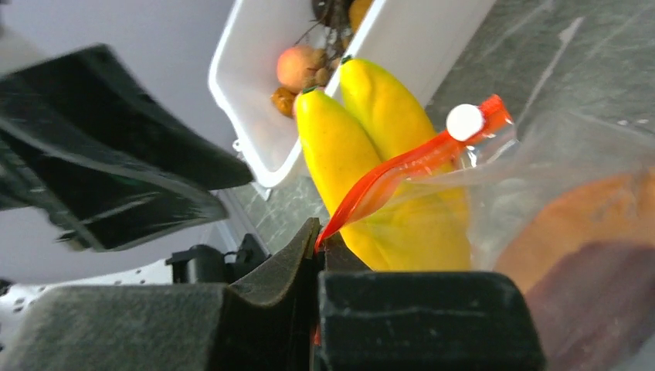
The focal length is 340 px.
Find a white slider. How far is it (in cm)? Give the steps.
Pixel: (465, 120)
Edges: (448, 132), (479, 111)
Span in the image = √((479 - 448)² + (132 - 111)²) = 37 px
Physical span ≈ 1.6 cm
Depth = focal length · physical span / span in the image = 340 · 1.6 / 37 = 14.7 cm
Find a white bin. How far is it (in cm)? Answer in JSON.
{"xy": [415, 34], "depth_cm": 28.8}
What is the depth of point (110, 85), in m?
0.198
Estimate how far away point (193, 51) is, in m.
0.613
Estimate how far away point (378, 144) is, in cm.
16.2
